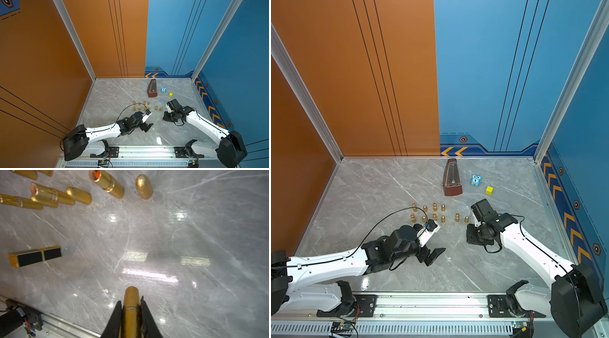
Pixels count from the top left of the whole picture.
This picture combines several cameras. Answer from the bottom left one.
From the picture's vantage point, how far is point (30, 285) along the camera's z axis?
0.304 m

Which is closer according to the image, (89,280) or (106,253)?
(106,253)

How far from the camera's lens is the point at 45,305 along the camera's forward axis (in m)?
0.298

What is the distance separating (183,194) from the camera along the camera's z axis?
0.126m

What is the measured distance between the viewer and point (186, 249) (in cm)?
13.8

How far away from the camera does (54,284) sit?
261 mm

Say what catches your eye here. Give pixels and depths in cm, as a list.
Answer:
- gold tube (131, 293): 9.9 cm
- black-and-gold square tube (35, 256): 17.8 cm

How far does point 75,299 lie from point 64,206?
0.210m

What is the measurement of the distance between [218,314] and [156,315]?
9.3 cm

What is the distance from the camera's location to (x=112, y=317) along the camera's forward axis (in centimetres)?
7.2

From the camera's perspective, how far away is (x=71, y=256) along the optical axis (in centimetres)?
21.7

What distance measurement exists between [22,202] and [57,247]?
3.83 inches

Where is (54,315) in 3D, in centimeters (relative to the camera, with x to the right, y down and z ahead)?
(-24.2, 18.6, 29.4)

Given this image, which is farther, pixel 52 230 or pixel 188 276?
pixel 52 230

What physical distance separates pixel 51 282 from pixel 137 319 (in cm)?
29.7

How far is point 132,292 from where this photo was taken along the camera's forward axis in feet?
0.330

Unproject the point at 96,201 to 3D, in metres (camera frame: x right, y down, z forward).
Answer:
(-0.063, -0.086, 0.171)
